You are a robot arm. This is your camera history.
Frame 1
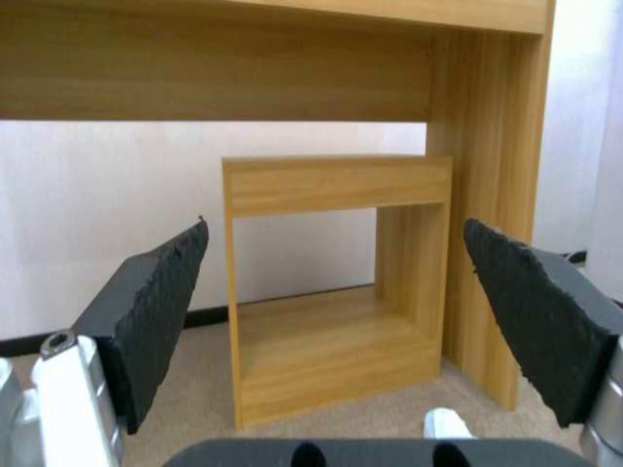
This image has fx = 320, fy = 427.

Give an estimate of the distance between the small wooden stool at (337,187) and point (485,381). 0.542 m.
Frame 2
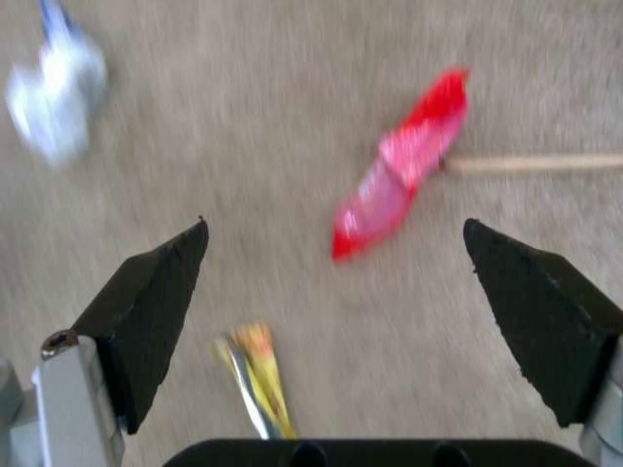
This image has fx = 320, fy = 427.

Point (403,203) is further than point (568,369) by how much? 0.245 m.
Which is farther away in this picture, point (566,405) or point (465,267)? Point (465,267).
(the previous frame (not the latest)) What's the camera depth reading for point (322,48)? 0.831 m.
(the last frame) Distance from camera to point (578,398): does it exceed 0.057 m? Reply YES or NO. YES.
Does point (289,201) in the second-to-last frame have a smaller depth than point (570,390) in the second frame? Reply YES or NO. NO.
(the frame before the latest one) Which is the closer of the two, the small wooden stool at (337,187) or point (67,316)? The small wooden stool at (337,187).
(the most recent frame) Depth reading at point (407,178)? 0.317 m.
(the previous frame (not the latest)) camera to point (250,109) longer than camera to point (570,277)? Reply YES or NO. YES.
